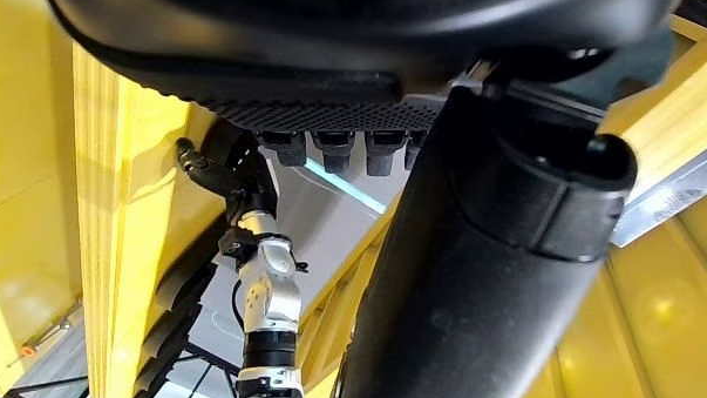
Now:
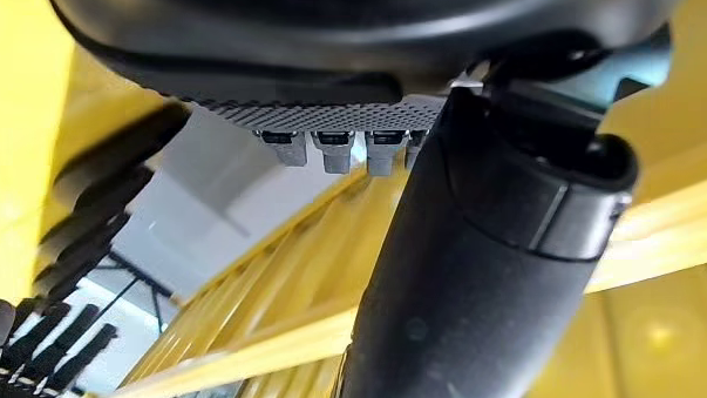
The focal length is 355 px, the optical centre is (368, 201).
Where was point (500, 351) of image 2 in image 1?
on the gripper
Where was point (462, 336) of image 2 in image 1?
on the gripper
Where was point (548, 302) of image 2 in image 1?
on the gripper
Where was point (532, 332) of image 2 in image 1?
on the gripper
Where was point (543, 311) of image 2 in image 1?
on the gripper
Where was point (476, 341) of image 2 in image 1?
on the gripper
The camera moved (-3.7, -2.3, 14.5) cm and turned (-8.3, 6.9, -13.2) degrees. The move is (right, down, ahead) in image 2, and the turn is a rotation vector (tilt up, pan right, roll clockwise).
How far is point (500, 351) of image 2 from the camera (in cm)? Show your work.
Match in image 1: it moves with the camera, so can't triangulate
Depth by eye ≈ 6.7 cm
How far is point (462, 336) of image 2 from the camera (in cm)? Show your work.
Match in image 1: it moves with the camera, so can't triangulate
Depth by eye ≈ 6.7 cm
